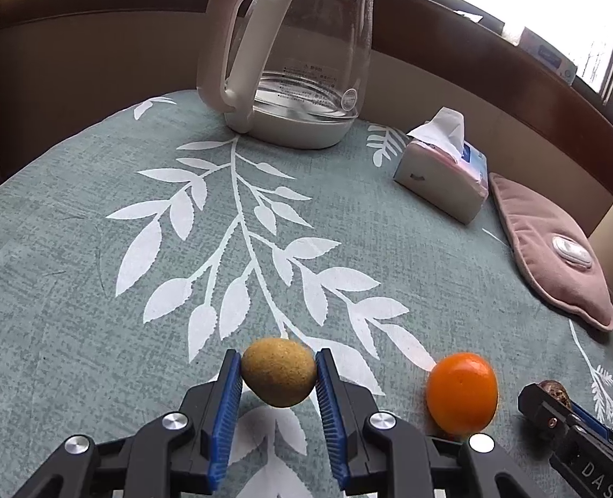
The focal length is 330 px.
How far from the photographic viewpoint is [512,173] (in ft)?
1.599

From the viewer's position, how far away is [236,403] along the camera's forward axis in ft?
0.324

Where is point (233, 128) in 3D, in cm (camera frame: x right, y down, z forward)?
(-7.0, -12.1, 30.8)

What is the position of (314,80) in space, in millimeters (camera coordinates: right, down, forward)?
(10, -170, 302)

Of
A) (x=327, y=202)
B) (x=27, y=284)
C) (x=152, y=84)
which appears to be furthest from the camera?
(x=152, y=84)

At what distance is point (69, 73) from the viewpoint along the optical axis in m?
0.457

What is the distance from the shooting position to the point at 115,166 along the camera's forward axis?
20.0 cm

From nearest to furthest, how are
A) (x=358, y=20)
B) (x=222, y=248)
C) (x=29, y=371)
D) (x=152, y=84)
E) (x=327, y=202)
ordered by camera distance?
(x=29, y=371)
(x=222, y=248)
(x=327, y=202)
(x=358, y=20)
(x=152, y=84)

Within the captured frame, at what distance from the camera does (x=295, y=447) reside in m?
0.115

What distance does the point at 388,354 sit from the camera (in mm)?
162

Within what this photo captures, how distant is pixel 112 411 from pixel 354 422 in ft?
0.303

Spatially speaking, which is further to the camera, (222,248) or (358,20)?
(358,20)

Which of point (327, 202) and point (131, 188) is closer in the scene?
point (131, 188)

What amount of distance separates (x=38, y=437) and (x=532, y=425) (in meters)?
0.260

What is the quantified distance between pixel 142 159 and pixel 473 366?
247 mm

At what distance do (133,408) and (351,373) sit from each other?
0.099 meters

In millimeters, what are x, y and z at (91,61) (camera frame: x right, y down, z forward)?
(-389, -366, 447)

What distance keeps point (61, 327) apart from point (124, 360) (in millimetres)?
35

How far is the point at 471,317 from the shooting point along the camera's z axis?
20.1 centimetres

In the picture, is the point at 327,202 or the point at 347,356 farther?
the point at 327,202

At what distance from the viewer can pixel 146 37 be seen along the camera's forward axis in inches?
16.84

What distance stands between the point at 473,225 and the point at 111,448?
0.342 metres

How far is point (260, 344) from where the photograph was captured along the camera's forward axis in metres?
0.111
